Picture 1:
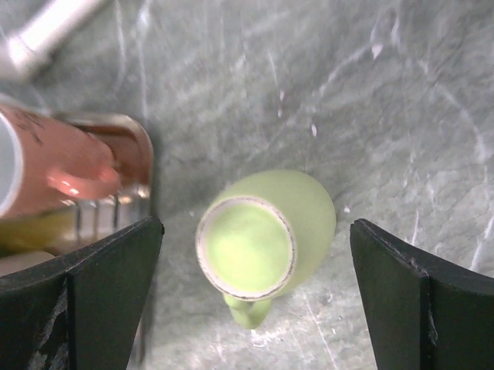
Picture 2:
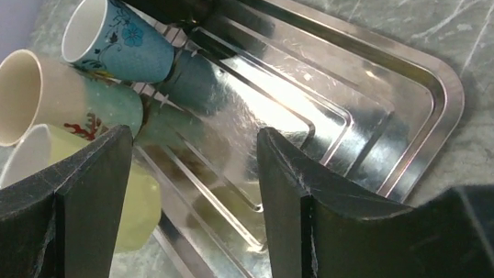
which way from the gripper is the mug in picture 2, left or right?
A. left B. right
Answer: A. left
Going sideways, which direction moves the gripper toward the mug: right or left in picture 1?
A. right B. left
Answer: B. left
